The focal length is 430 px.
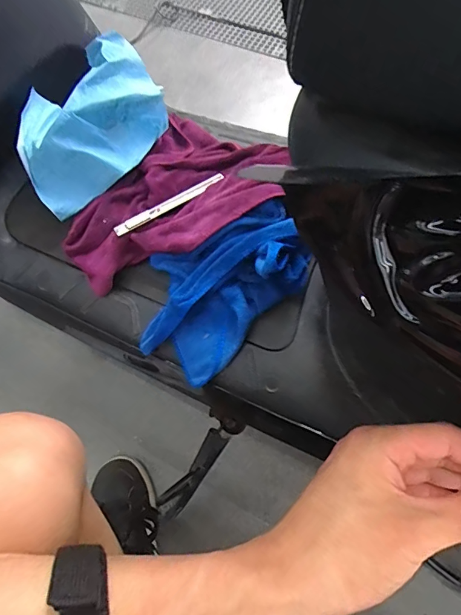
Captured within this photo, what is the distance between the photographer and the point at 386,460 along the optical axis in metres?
0.23

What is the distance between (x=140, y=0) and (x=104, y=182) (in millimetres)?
1168

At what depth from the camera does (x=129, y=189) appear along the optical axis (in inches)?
19.53

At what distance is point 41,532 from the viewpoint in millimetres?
241

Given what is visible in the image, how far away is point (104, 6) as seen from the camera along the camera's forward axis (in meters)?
1.38

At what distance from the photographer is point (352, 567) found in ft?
0.68

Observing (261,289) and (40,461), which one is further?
(261,289)

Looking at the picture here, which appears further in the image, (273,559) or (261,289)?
(261,289)

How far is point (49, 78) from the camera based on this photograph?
0.57 meters

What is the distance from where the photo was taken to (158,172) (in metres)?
0.49

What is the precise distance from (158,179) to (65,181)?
0.370 ft

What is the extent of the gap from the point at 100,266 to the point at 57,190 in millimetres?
111

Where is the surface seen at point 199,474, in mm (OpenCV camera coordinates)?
(-44, 235, 599)

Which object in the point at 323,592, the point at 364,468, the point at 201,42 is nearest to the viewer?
the point at 323,592

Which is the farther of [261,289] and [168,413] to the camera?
[168,413]

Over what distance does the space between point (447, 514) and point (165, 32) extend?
1441 mm

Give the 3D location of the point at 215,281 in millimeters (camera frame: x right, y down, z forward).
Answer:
(-15, -26, 427)

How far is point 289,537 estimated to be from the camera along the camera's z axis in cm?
22.5

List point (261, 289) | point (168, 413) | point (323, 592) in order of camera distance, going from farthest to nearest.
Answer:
point (168, 413) > point (261, 289) > point (323, 592)

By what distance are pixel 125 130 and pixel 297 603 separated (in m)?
0.50

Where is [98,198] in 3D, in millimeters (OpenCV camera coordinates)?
(-156, -128, 503)

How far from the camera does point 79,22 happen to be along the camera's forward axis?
0.69 m

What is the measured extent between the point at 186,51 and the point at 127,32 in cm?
17.8
